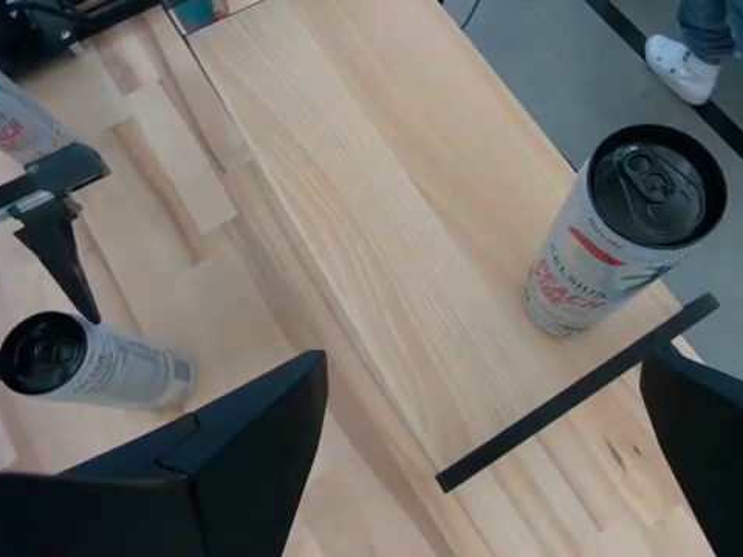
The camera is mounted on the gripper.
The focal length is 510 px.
Compute the distance between the fingertips and the black lid at (42, 350). Use cm. 34.3 cm.
